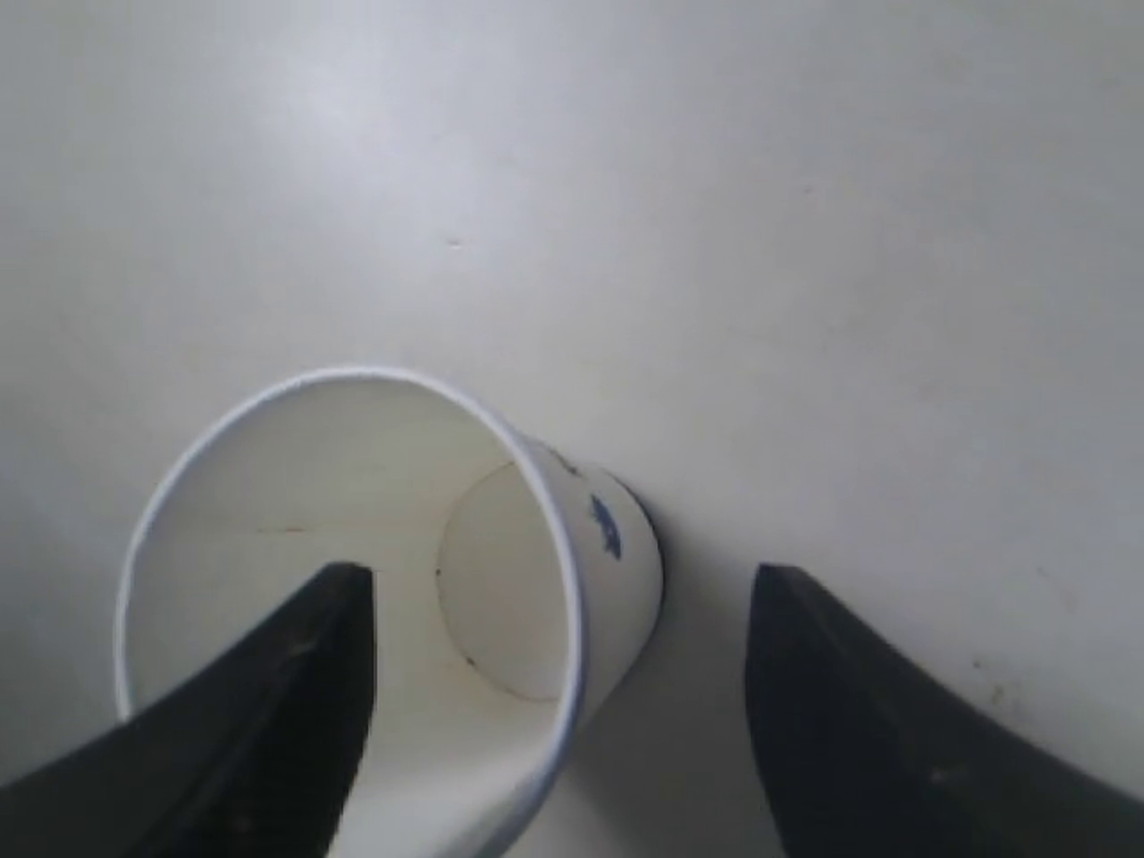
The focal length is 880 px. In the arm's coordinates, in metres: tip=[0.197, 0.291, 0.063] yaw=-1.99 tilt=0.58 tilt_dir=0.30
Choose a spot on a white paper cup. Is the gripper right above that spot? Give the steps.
White paper cup: at (510, 555)
Spot straight below the gripper: (610, 605)
Error right in the picture ≈ -0.043 m
Error up in the picture ≈ 0.000 m
Picture right, in the arm's axes = (cos(yaw), sin(yaw)) = (cos(-1.99), sin(-1.99)) = (-0.407, -0.913)
Picture up, in the arm's axes = (-sin(yaw), cos(yaw)) = (0.913, -0.407)
Move = error right × picture right + error up × picture up = -0.043 × (-0.407, -0.913) + 0.000 × (0.913, -0.407) = (0.018, 0.039) m
Target = tip + move = (0.197, 0.291) + (0.018, 0.039) = (0.215, 0.330) m
Length of the move = √(0.018² + 0.039²) = 0.043 m
Lined up (within 0.02 m)? 0.043 ≥ 0.02, so no
